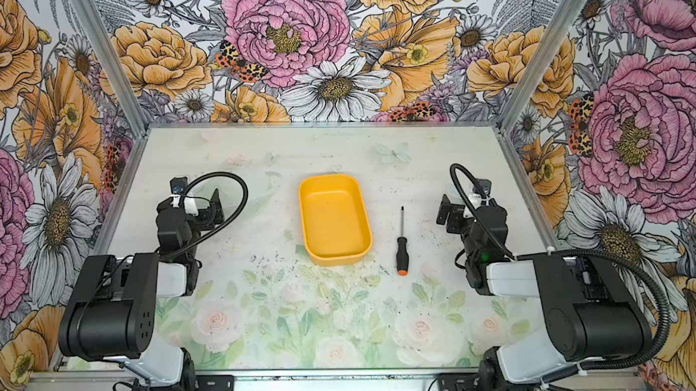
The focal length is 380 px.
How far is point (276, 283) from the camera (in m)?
0.904
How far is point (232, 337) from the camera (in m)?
0.833
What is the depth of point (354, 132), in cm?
123.4
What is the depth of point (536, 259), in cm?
52.8
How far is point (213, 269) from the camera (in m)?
0.926
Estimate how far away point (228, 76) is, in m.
1.136
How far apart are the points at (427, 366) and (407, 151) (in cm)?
59.2
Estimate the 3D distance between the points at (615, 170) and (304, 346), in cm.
77.9
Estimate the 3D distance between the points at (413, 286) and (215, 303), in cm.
46.2
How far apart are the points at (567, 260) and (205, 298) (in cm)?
71.6
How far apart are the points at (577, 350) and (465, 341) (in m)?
0.406
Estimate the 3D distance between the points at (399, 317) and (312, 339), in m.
0.200
